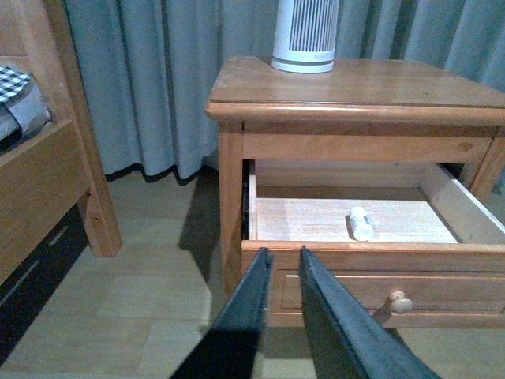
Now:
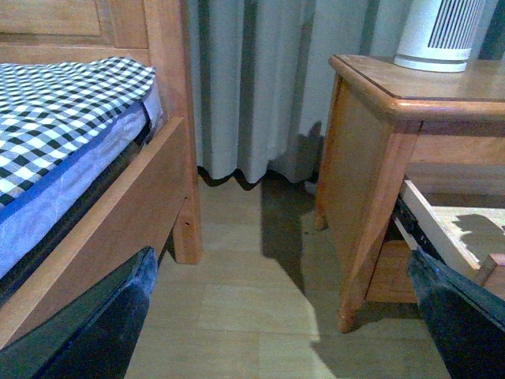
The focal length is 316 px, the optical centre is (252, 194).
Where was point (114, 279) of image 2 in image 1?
on the gripper
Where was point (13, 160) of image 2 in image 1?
out of view
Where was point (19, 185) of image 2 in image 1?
out of view
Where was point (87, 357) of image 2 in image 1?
on the gripper
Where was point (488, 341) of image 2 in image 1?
on the gripper
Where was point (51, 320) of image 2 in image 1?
on the gripper
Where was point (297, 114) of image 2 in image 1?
hidden
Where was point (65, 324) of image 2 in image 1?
on the gripper
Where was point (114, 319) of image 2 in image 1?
on the gripper
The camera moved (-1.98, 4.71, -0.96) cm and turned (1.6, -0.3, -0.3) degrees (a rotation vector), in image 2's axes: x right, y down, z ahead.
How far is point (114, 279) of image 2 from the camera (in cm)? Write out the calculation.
Match in image 1: it moves with the camera, so can't triangulate
Depth ≈ 8.2 cm
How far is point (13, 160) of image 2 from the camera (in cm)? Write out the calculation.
Match in image 1: out of view, so can't triangulate
Depth ≈ 23.8 cm
